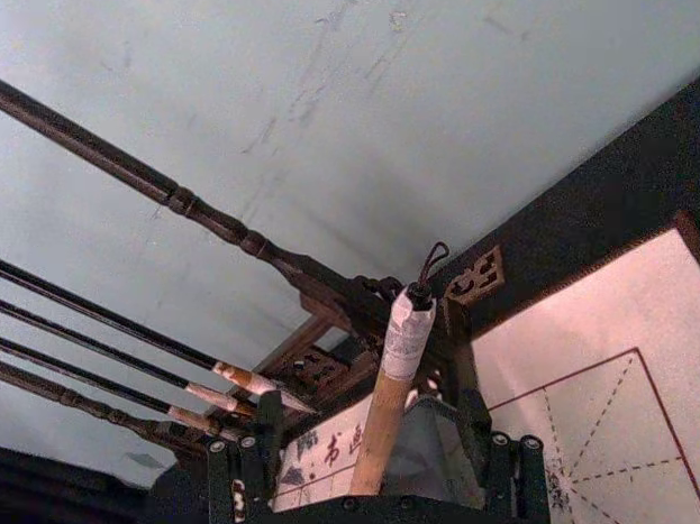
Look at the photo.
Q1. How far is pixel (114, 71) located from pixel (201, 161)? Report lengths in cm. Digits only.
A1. 8

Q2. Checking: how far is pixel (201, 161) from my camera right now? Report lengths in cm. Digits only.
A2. 33

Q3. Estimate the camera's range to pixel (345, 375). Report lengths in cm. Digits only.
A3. 30

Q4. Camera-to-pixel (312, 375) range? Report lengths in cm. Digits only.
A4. 31

